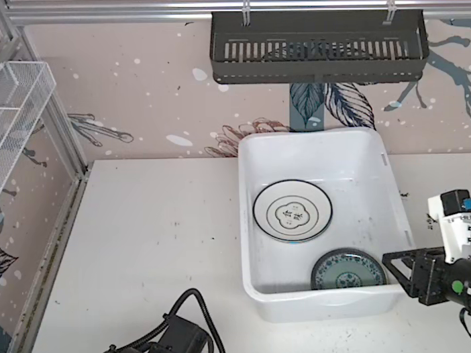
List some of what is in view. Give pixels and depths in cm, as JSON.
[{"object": "white plate green rim", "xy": [286, 210], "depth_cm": 111.1}]
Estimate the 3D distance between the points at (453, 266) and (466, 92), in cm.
65.9
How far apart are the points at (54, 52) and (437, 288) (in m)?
0.916
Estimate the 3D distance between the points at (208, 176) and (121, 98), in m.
0.274
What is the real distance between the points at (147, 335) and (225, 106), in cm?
61.9
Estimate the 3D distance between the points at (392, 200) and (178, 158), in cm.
58.5
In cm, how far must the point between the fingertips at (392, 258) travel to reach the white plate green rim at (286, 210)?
43.2
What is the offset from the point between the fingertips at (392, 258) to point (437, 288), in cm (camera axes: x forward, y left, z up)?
-9.1, -3.8, -2.8
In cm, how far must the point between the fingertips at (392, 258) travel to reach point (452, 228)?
11.1
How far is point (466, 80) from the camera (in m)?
1.105
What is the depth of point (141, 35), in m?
1.026
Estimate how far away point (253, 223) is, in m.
1.074
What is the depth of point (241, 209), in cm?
95.6
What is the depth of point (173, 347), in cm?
68.2
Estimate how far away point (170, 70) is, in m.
1.079
